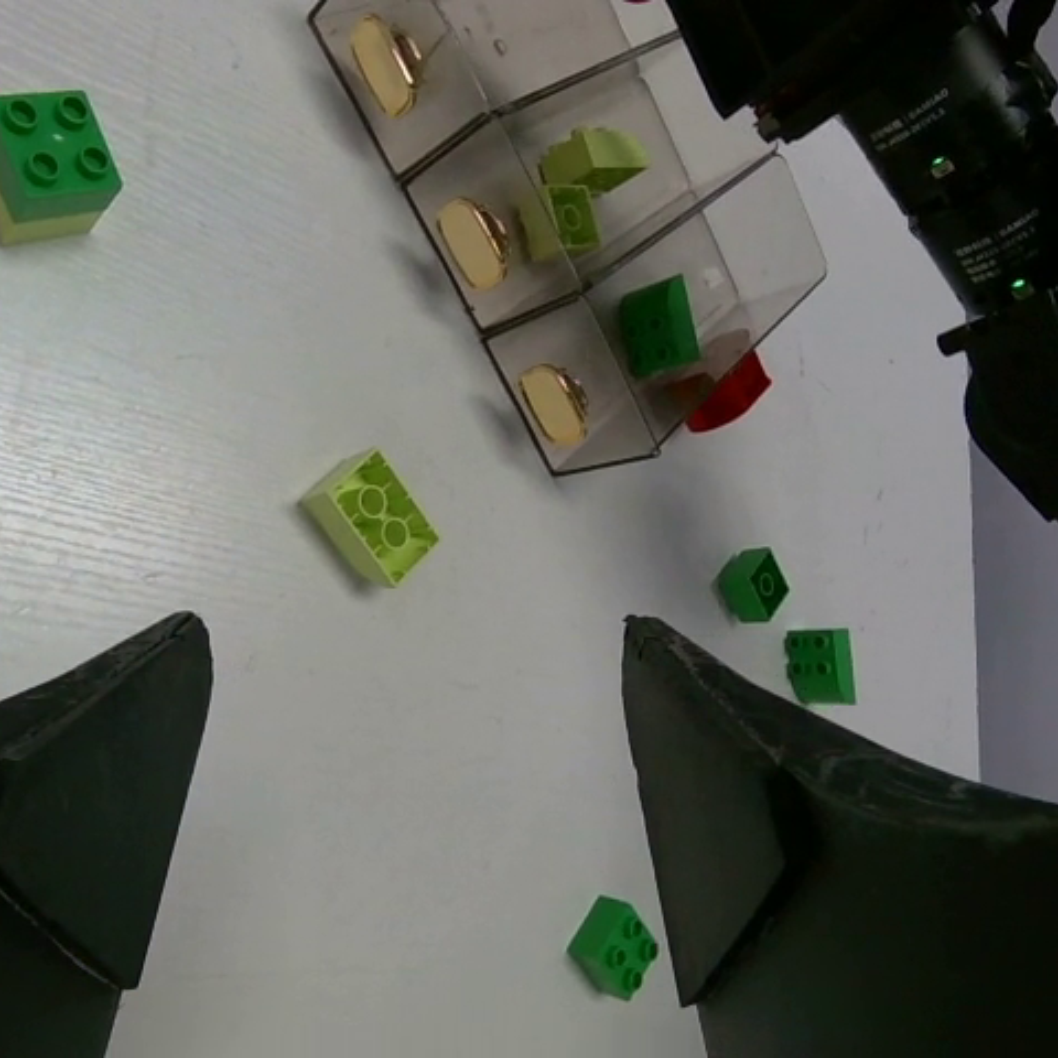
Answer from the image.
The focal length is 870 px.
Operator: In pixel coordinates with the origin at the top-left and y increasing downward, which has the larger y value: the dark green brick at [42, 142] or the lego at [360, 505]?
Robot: The lego.
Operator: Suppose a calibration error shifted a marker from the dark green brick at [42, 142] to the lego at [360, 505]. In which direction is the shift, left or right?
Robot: Right.
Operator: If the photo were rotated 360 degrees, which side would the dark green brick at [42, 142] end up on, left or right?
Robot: Left.
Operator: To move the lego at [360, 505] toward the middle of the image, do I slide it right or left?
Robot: Right.
